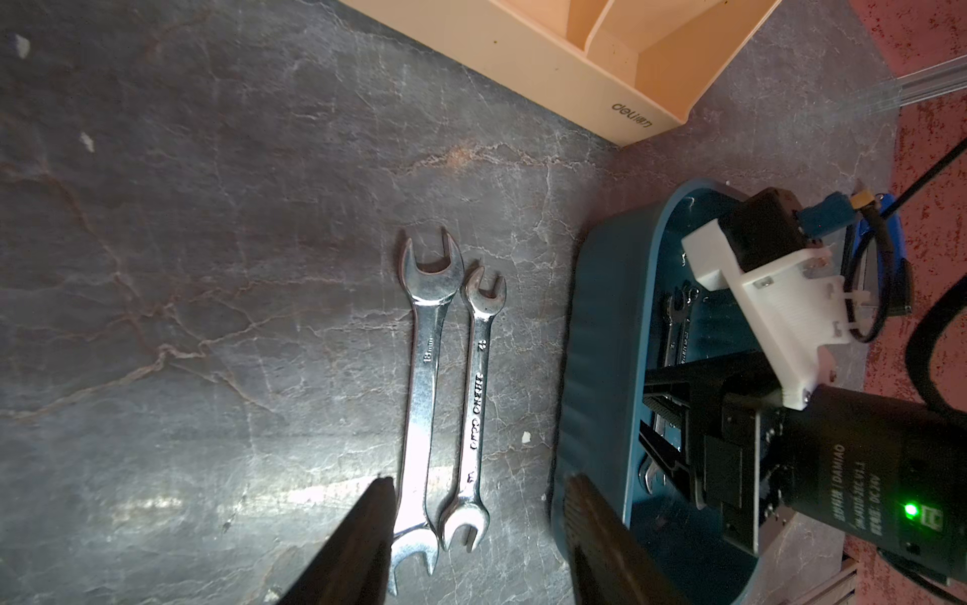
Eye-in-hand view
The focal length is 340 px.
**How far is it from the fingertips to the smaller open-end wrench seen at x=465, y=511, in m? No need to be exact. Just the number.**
0.12

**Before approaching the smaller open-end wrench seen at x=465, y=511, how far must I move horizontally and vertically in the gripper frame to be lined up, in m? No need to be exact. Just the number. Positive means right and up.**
[-0.01, -0.10]

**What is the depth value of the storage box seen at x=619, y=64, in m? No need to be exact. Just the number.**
0.23

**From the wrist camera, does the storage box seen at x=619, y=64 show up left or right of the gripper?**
right

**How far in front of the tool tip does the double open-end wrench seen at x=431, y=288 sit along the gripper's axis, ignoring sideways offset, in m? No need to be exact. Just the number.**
0.10

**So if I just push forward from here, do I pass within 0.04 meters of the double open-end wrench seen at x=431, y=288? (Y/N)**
Y

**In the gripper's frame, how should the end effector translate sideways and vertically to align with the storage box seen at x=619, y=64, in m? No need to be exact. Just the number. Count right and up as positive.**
[0.09, 0.12]

